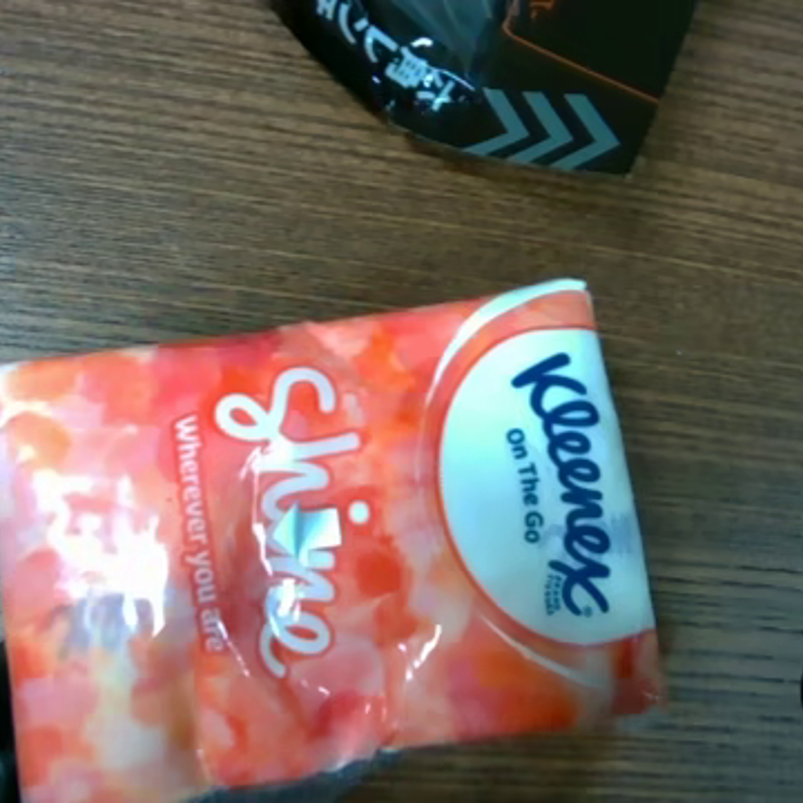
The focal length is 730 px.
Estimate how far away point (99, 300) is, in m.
0.109
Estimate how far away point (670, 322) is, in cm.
12.4
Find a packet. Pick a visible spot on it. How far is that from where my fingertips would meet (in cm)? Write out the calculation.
Where the fingertips would meet: pixel (438, 659), depth ≈ 9.5 cm
Packet: pixel (322, 572), depth ≈ 7.8 cm
Ahead = object depth - fingertip depth = 7.8 - 9.5 = -1.7 cm
Right of the fingertips ≈ -1.2 cm
Down from the fingertips ≈ -1.6 cm
Distance = √(ahead² + right² + down²) = √((-1.7)² + (-1.2)² + (-1.6)²) = 2.6 cm
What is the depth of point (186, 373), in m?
0.080
